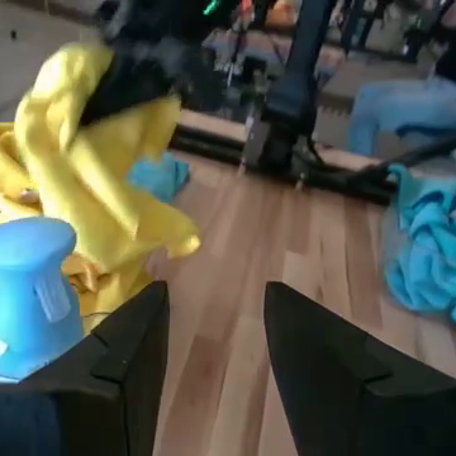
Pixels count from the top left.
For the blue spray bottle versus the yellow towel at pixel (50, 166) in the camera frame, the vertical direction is down.
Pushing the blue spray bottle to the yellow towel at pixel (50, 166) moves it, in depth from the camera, farther
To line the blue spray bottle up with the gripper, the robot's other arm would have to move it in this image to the right.
